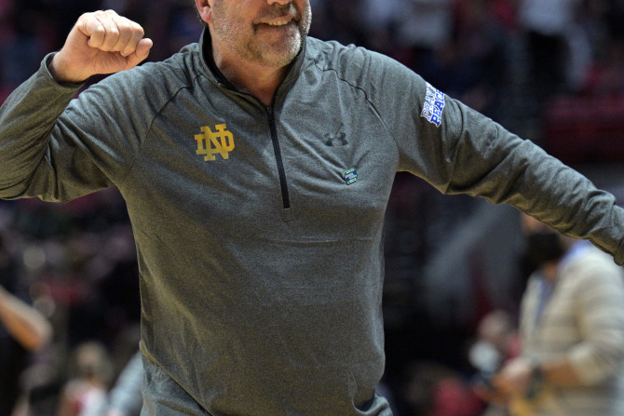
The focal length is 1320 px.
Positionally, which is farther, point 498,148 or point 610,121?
point 610,121

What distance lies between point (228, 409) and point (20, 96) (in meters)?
0.84

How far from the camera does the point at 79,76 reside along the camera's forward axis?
9.25 feet

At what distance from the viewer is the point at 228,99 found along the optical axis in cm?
314

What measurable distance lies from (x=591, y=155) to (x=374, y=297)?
8.82 meters

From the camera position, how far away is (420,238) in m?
12.1

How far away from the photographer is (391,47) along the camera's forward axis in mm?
13929

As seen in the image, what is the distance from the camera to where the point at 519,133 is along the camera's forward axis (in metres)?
11.6

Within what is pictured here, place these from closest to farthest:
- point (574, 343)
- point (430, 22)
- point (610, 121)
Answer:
point (574, 343) < point (610, 121) < point (430, 22)

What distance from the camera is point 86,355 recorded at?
1041 cm

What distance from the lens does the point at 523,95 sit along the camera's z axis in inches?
490

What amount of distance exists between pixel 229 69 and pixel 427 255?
29.2ft

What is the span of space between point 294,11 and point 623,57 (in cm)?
978

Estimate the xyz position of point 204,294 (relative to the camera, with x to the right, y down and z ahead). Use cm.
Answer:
(-25, 20, 300)

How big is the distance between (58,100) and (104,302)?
9.10 meters

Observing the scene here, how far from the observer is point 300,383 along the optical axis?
298 cm

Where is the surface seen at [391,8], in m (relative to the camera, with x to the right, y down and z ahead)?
(0.85, -2.12, 14.02)

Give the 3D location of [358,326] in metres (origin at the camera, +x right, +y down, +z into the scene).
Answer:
(0.11, 0.27, 3.05)

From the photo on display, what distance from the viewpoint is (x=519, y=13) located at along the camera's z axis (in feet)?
44.2

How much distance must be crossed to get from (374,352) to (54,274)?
9.44 metres

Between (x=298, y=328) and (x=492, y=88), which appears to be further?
(x=492, y=88)

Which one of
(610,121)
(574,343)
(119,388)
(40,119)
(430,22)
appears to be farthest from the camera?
(430,22)

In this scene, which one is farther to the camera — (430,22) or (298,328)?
(430,22)
